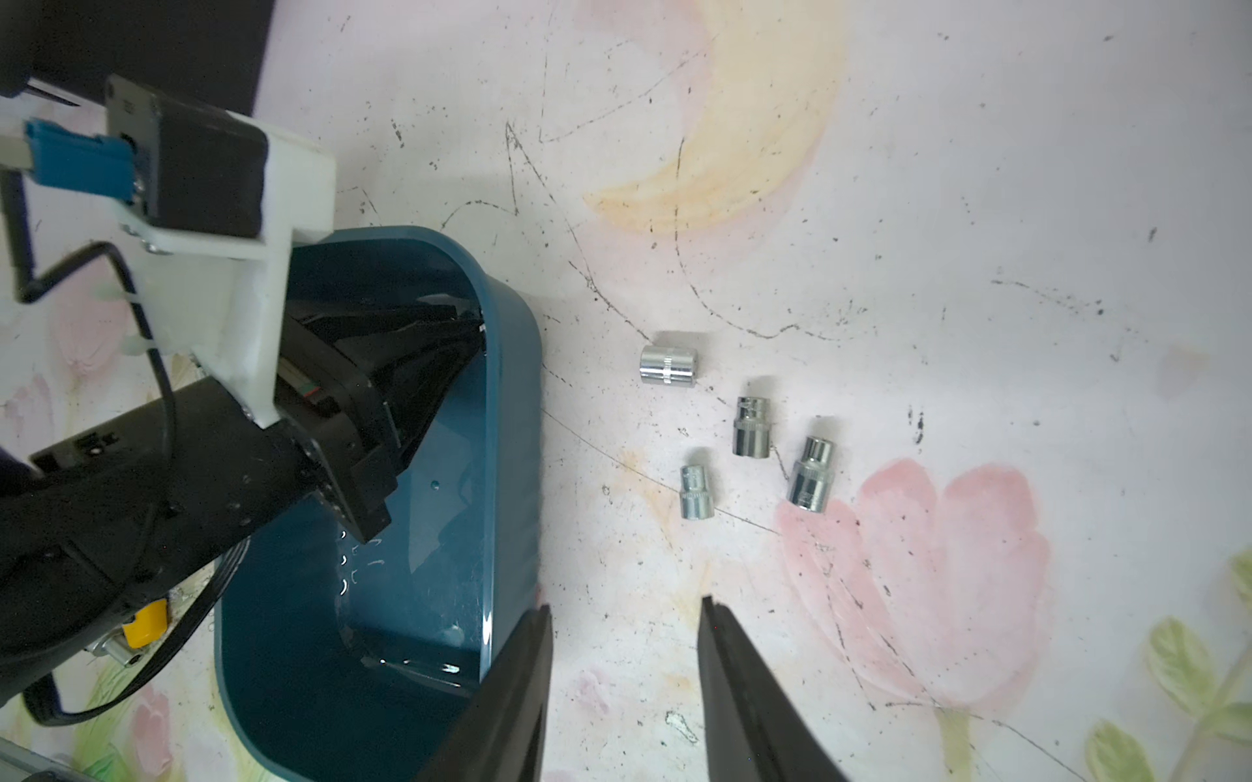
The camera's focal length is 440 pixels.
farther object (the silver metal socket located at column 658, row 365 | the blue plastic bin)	the blue plastic bin
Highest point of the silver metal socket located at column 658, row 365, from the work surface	18 mm
